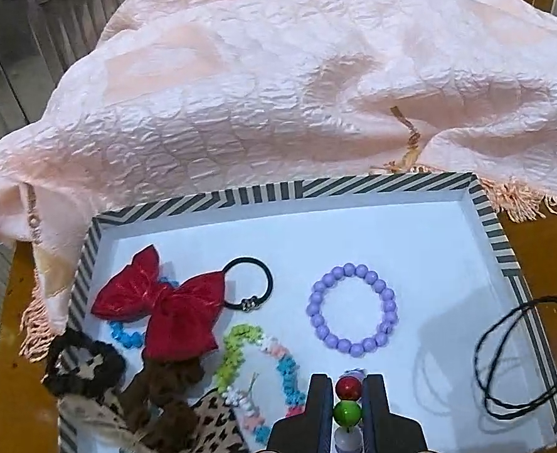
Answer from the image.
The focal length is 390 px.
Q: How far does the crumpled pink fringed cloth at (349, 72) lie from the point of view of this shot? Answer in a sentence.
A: The crumpled pink fringed cloth at (349, 72) is at a depth of 12.9 inches.
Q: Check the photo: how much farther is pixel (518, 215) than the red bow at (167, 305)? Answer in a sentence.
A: Seen from the camera, pixel (518, 215) lies further off than the red bow at (167, 305) by about 2.3 inches.
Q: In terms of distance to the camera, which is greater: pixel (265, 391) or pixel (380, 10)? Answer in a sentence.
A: Looking at pixel (265, 391) and pixel (380, 10), the one further back is pixel (380, 10).
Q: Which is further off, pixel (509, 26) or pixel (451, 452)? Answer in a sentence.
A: Comparing pixel (509, 26) with pixel (451, 452), the object at greater depth is pixel (509, 26).
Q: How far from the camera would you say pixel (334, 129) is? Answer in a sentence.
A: By my estimate, pixel (334, 129) is 12.3 inches from the camera.
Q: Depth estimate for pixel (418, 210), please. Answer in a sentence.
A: The camera is separated from pixel (418, 210) by 12.5 inches.
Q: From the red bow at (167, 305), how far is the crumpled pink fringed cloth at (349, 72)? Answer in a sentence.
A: The crumpled pink fringed cloth at (349, 72) lies at a distance from the red bow at (167, 305) of about 9.7 inches.
